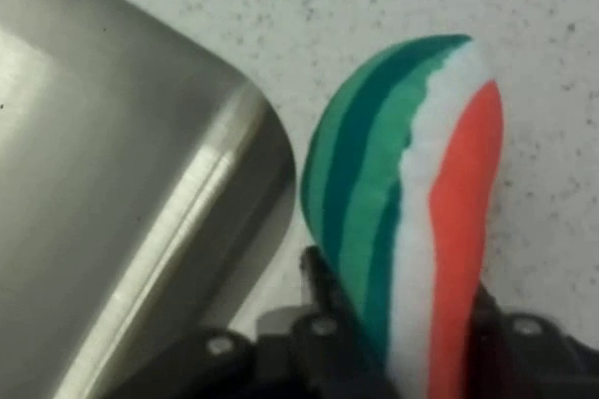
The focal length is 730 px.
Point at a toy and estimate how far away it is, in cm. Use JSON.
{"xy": [402, 192], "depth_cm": 13.7}
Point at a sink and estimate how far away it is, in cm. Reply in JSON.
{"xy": [83, 171], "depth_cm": 36.8}
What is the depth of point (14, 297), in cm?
38.2
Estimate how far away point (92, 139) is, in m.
0.364
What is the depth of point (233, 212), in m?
0.341
